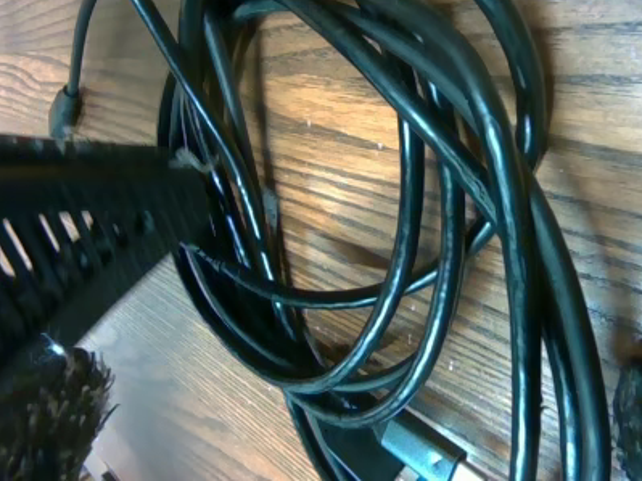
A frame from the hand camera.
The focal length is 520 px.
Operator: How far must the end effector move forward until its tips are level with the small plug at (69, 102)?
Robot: I'd say 15.0 centimetres.
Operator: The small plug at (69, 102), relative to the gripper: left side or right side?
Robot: The small plug at (69, 102)? left.
